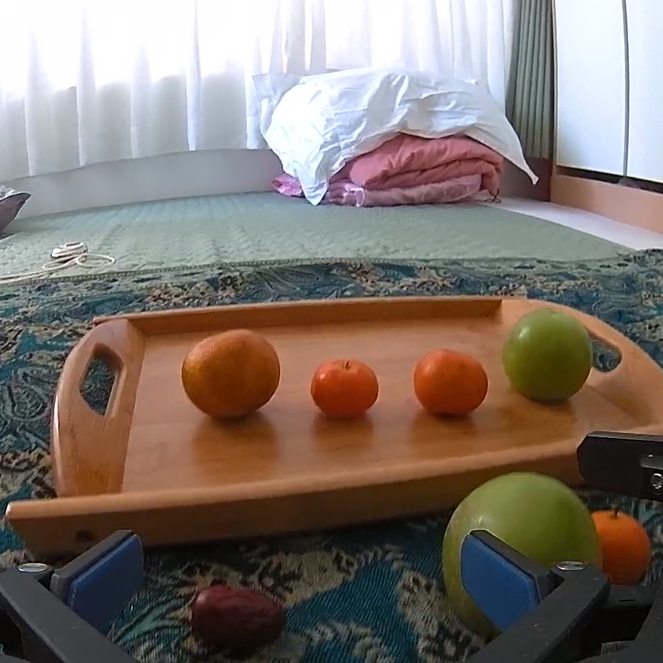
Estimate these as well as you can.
Cutting a taut straight cable from the camera to each object, which object, the small orange located at (342, 387) or the green apple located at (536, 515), gets the longer cable?
The small orange.
Of the two sideways gaps around the green apple, is the gap to the left border the larger one?
Yes.
Which of the small orange located at (342, 387) or the green apple could a straight wire from the camera reach only using the longer length?
The small orange.
Swiping on a touchscreen showing this image from the green apple straight over to the small orange located at (342, 387), would the swipe go left or right?
Left.
